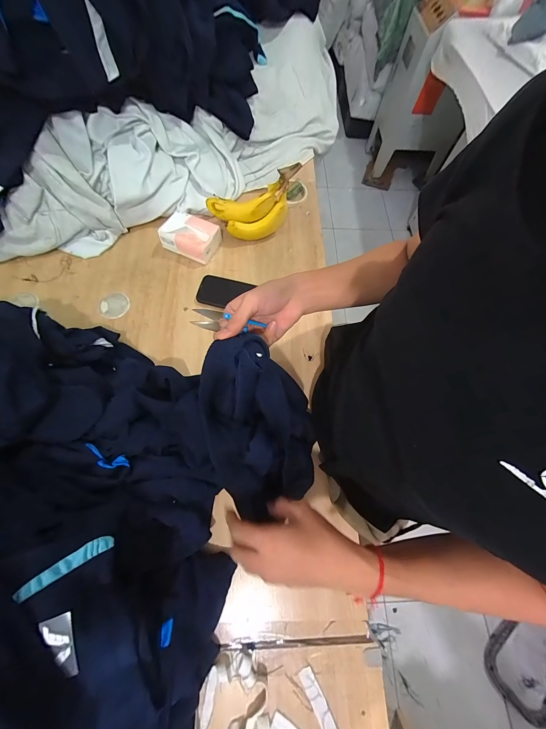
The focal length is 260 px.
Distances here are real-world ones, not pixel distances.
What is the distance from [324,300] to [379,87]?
7.523ft

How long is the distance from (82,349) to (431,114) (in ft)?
7.50

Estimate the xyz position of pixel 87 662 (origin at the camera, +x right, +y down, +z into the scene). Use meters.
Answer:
(-0.185, 0.297, 0.268)

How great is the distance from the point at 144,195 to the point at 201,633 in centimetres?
84.9

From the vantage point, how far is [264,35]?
72.6cm

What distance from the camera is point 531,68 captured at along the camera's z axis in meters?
1.03

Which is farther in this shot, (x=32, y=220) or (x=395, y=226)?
(x=395, y=226)

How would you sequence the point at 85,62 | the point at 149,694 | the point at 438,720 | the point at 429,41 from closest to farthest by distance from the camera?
the point at 149,694, the point at 85,62, the point at 438,720, the point at 429,41

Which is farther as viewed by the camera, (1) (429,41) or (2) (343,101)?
(2) (343,101)

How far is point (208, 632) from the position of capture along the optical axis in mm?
390

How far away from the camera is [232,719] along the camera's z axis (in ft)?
1.24

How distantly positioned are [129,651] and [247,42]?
4.068ft

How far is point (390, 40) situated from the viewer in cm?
156.6

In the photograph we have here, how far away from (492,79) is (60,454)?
6.365ft

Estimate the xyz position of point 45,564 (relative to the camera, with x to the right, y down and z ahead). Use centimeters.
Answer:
(-24.3, 21.4, 28.7)

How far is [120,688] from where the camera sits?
29.2 cm

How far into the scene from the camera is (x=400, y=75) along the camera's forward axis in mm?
1540

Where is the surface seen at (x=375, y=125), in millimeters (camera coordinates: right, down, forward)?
(796, -1859, 2025)

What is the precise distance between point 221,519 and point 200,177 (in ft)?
2.56

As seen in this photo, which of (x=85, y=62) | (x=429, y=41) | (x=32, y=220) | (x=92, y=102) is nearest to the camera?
(x=85, y=62)

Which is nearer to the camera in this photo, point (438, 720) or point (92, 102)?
point (92, 102)

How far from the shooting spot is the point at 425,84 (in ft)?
4.59

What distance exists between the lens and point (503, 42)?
1.07m
